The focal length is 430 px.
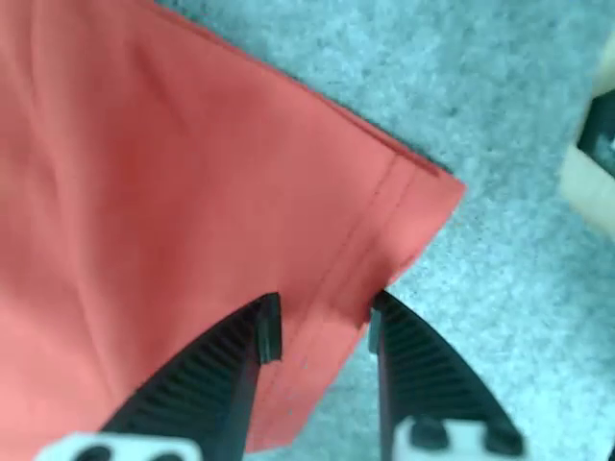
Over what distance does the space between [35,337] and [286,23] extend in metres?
0.113

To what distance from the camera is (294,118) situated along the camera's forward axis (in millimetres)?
106

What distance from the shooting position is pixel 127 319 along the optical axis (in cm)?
12.6

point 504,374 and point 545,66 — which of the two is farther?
point 504,374

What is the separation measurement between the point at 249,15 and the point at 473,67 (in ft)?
0.182

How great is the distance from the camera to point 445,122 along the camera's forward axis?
0.369ft

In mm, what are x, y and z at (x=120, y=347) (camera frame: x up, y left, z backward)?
(-34, 55, -129)

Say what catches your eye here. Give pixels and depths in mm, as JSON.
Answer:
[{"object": "red shirt", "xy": [192, 192], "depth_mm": 114}]

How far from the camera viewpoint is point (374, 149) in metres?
0.109

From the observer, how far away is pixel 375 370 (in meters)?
0.146

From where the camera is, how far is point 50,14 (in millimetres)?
96

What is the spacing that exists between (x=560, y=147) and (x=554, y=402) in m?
0.092

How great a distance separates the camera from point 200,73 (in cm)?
10.1

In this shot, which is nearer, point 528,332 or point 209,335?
point 209,335

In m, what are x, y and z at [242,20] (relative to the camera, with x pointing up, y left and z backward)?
(0.050, 0.015, -0.103)

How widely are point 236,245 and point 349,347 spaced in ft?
0.158

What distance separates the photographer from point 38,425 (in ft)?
0.468
